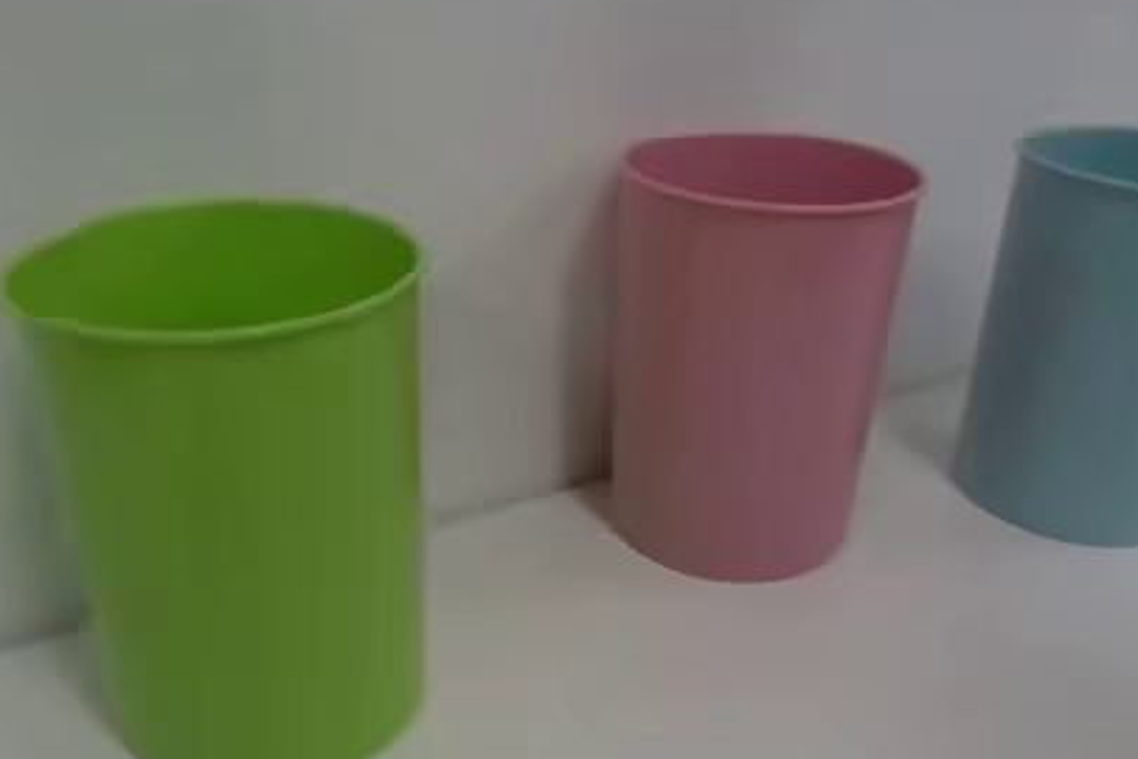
(1) How wide must the gripper open to fit around the pink bin at column 746, row 372, in centimeters? A rough figure will do. Write numbers in words.
Solution: fifteen centimetres
(2) Can you estimate how long the pink bin at column 746, row 372 is, in centimeters? A rough figure will do. Write numbers in words.
Solution: twenty-six centimetres
(3) Which of the two, the lime green bin at column 248, row 498 or the light blue bin at column 1111, row 344, is further from the camera?
Solution: the light blue bin
